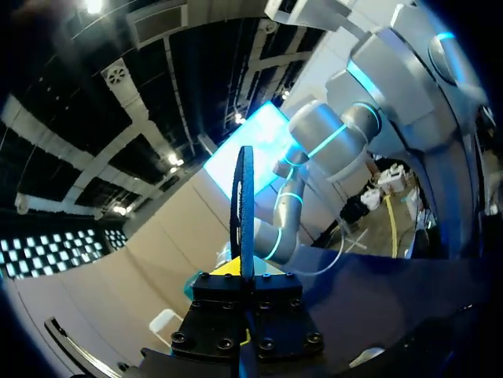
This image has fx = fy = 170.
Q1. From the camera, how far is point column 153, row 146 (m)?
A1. Point column 153, row 146 is at a depth of 4.44 m.

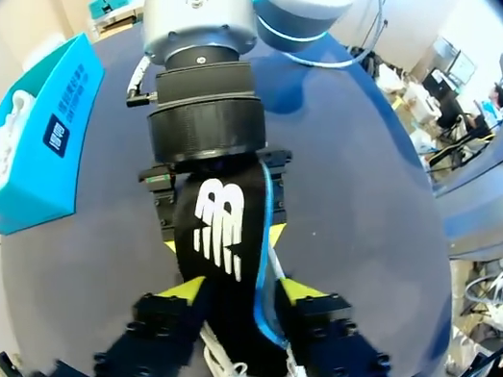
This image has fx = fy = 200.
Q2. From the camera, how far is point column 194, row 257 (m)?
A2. Point column 194, row 257 appears at a camera distance of 0.11 m.

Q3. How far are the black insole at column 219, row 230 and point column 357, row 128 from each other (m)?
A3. The black insole at column 219, row 230 and point column 357, row 128 are 0.32 m apart.

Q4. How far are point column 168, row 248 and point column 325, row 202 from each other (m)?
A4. The vector from point column 168, row 248 to point column 325, row 202 has a length of 0.21 m.

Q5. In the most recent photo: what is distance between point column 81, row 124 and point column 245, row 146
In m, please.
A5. Measured in 3D, the distance from point column 81, row 124 to point column 245, row 146 is 0.36 m.

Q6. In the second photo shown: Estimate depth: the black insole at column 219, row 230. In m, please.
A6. Seen from the camera, the black insole at column 219, row 230 lies at a depth of 0.11 m.

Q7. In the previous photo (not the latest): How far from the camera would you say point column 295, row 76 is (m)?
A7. Point column 295, row 76 has a depth from the camera of 5.24 m.

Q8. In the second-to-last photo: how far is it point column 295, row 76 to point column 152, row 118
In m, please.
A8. A straight line from point column 295, row 76 to point column 152, row 118 would be 5.42 m long.

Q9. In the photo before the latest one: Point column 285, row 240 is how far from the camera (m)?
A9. The distance from the camera to point column 285, row 240 comes out to 0.46 m.

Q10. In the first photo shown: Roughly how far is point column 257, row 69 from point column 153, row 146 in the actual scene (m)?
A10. The straight-line distance between point column 257, row 69 and point column 153, row 146 is 4.14 m.

